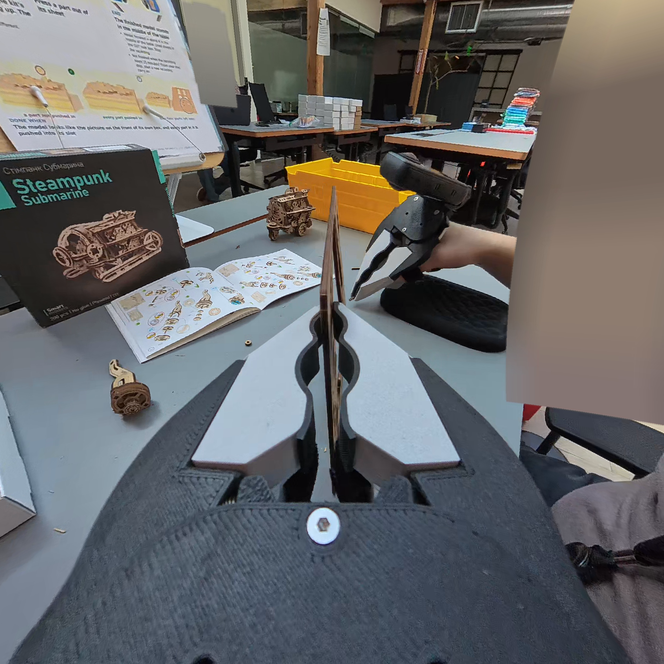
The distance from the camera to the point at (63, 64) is 35.3 centimetres.
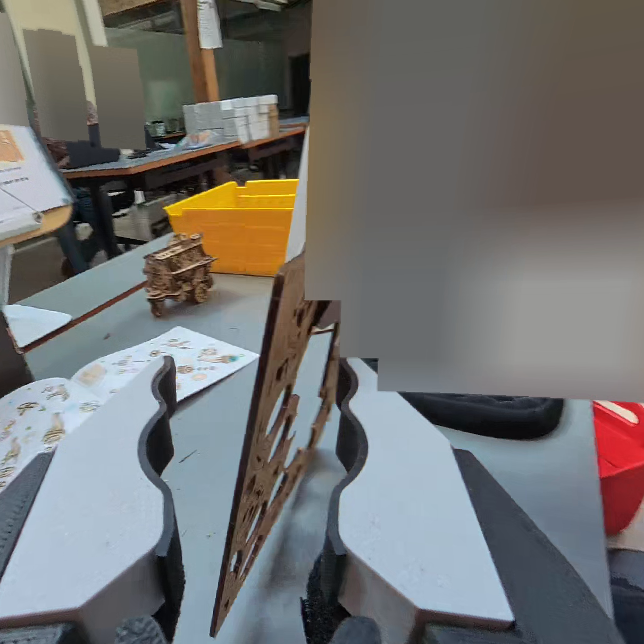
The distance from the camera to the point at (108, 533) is 6.4 centimetres.
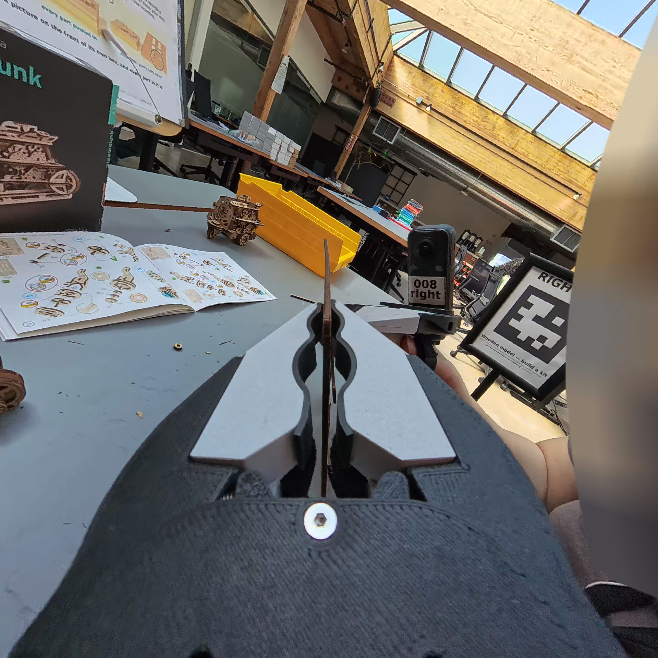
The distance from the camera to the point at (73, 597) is 4.5 centimetres.
